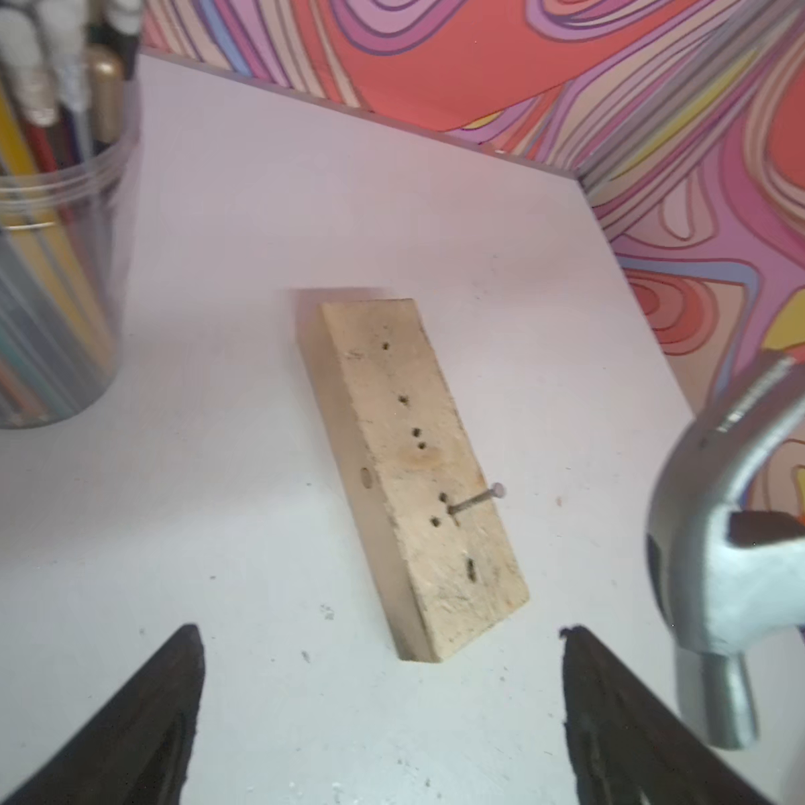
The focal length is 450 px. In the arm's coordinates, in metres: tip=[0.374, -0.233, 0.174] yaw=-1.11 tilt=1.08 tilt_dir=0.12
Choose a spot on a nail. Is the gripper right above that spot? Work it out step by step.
Nail: at (477, 500)
Going straight down, the gripper lands at: (201, 661)
Offset right in the picture ≈ 0.142 m
Offset up in the picture ≈ 0.082 m
Picture right, in the arm's axes = (cos(yaw), sin(yaw)) = (cos(-1.11), sin(-1.11)) = (0.445, -0.896)
Picture up, in the arm's axes = (-sin(yaw), cos(yaw)) = (0.896, 0.445)
Move = offset right × picture right + offset up × picture up = 0.142 × (0.445, -0.896) + 0.082 × (0.896, 0.445) = (0.137, -0.091) m
Goal = tip + move = (0.374, -0.233) + (0.137, -0.091) = (0.511, -0.324) m
Distance to move = √(0.137² + (-0.091)²) = 0.164 m
Lined up (within 0.02 m)? 0.164 ≥ 0.02, so no
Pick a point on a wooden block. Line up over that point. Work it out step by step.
Wooden block: at (417, 474)
Going straight down, the gripper lands at: (201, 661)
Offset right in the picture ≈ 0.099 m
Offset up in the picture ≈ 0.091 m
Picture right, in the arm's axes = (cos(yaw), sin(yaw)) = (cos(-1.11), sin(-1.11)) = (0.445, -0.896)
Picture up, in the arm's axes = (-sin(yaw), cos(yaw)) = (0.896, 0.445)
Move = offset right × picture right + offset up × picture up = 0.099 × (0.445, -0.896) + 0.091 × (0.896, 0.445) = (0.126, -0.048) m
Goal = tip + move = (0.374, -0.233) + (0.126, -0.048) = (0.500, -0.281) m
Distance to move = √(0.126² + (-0.048)²) = 0.135 m
Lined up before the move (within 0.02 m)? 0.135 ≥ 0.02, so no
